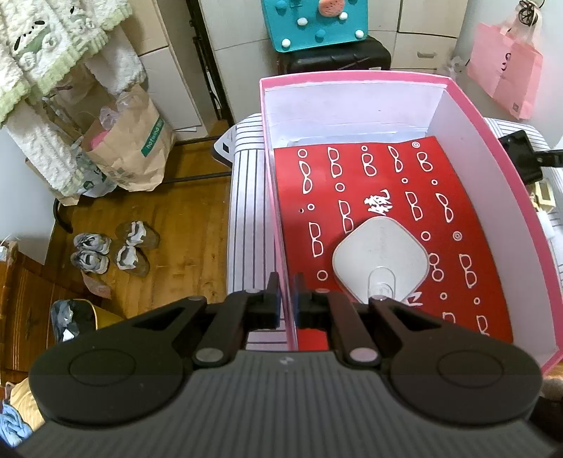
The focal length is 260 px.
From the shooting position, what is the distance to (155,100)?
988 millimetres

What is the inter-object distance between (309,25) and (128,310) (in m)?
1.17

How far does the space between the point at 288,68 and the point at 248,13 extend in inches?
10.00

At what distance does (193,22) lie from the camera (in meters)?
0.82

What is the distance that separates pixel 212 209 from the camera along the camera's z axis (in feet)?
3.42

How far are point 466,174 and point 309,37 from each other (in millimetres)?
628

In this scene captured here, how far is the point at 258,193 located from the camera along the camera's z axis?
286 mm

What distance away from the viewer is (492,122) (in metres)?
0.33

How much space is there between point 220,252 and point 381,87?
0.84 meters

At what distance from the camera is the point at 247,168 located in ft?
1.00

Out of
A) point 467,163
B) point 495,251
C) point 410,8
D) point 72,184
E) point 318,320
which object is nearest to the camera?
point 318,320

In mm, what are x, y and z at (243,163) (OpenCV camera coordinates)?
(-49, -65, 311)

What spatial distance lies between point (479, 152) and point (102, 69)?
106.6 centimetres

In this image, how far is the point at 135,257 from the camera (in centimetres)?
91.9

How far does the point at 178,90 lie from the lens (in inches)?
38.03

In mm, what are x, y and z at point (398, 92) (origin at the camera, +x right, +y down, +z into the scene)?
(119, -131, 234)

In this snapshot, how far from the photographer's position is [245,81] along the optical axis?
0.90 metres

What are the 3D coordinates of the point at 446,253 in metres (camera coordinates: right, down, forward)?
(0.155, 0.034, 0.216)

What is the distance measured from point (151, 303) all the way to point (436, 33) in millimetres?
1603

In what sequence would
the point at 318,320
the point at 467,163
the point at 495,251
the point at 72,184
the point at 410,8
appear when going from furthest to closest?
the point at 410,8, the point at 72,184, the point at 467,163, the point at 495,251, the point at 318,320

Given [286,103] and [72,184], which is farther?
[72,184]

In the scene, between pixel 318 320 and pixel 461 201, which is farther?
pixel 461 201

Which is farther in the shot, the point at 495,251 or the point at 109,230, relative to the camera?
the point at 109,230
